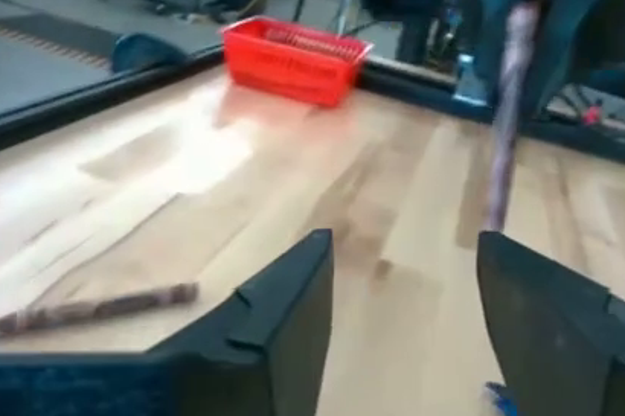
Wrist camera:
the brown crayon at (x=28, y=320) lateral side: left
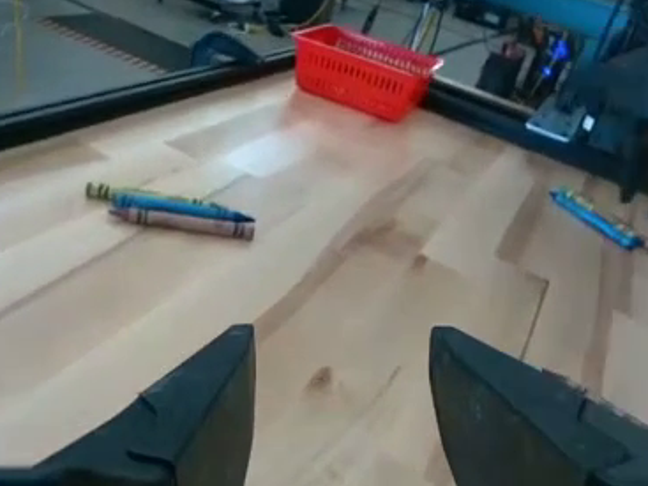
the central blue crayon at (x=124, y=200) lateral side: left
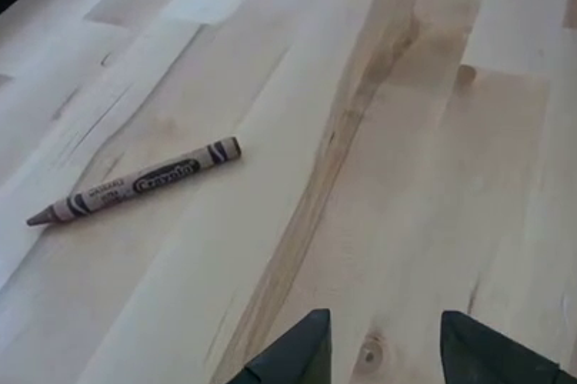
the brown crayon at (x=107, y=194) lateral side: left
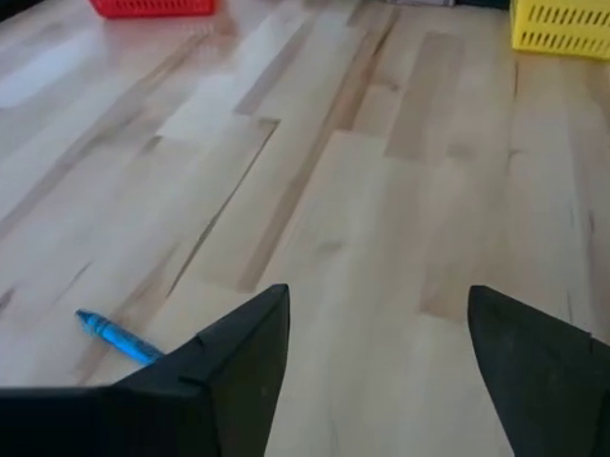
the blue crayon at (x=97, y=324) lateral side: left
